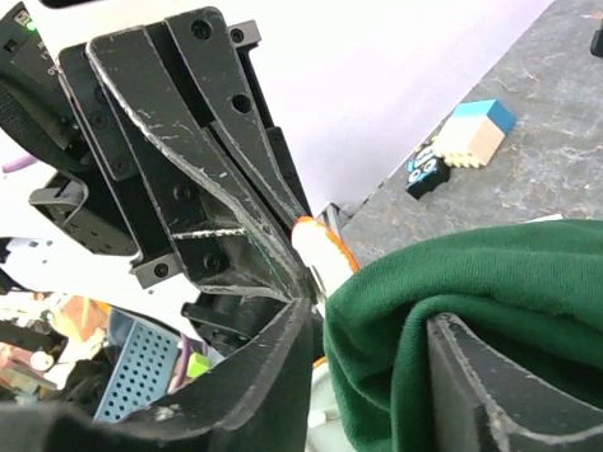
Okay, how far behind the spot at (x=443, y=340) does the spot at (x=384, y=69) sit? 60.6 cm
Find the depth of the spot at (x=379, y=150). 76.1 cm
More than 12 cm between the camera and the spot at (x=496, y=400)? no
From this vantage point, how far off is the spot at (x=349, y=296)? 13.7 cm
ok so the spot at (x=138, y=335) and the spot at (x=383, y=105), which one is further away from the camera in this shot the spot at (x=138, y=335)
